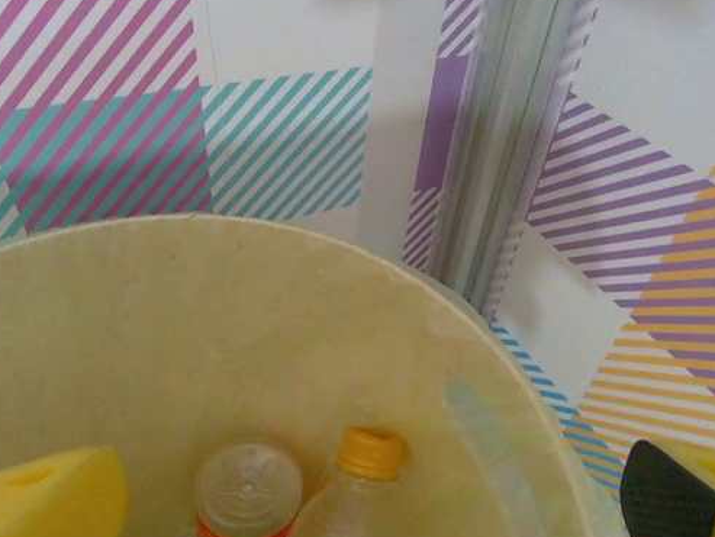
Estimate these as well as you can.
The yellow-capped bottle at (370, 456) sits 0.27 metres from the camera.
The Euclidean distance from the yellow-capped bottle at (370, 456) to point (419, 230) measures 0.17 metres.
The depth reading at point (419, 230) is 0.39 metres.
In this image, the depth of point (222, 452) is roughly 0.31 metres.
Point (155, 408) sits 0.29 metres from the camera.
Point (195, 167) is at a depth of 0.28 metres.
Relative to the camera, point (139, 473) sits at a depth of 0.32 metres.
